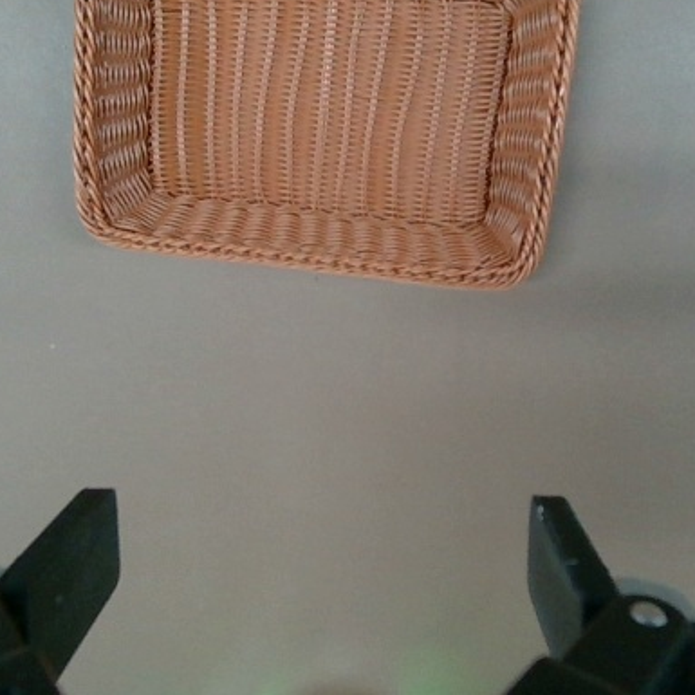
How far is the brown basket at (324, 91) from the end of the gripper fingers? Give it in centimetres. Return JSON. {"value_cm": 43.0}
